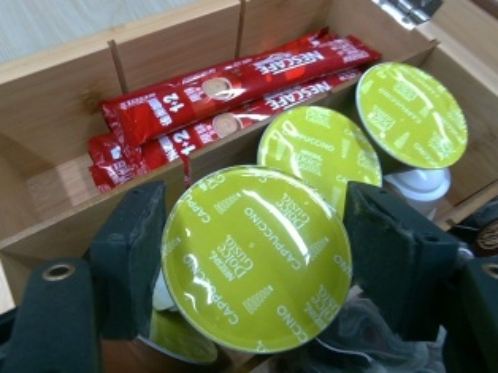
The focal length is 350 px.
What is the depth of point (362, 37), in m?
0.201
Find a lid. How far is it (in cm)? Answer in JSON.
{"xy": [256, 253], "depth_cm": 8.6}
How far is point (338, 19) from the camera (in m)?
0.210
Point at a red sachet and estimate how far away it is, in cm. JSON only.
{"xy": [151, 115], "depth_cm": 15.9}
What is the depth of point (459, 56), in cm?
16.4
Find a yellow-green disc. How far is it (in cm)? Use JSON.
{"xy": [314, 145], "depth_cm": 13.6}
